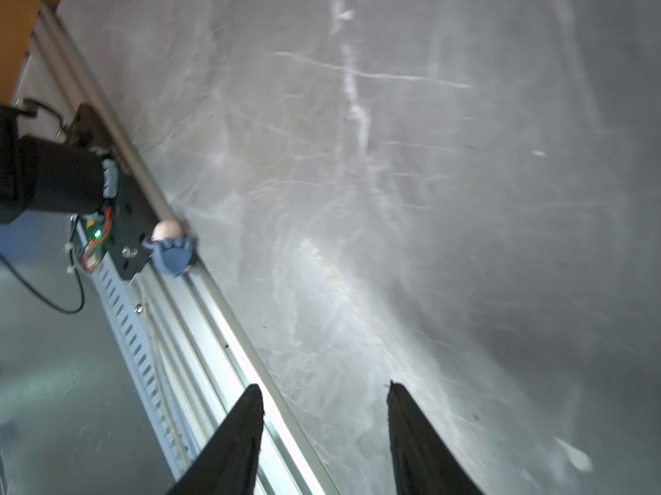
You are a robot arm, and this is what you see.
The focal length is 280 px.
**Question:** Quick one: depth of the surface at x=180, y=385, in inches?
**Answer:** I'd estimate 9.5in.

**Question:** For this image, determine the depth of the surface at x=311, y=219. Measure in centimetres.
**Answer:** It's 18.5cm away.

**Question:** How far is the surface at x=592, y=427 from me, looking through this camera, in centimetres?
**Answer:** Its depth is about 12.4cm.

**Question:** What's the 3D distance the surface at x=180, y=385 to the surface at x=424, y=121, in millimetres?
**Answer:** Around 270mm.

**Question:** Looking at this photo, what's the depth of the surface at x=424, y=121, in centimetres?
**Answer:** I'd say 15.4cm.

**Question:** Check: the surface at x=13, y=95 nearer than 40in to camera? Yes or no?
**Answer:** Yes

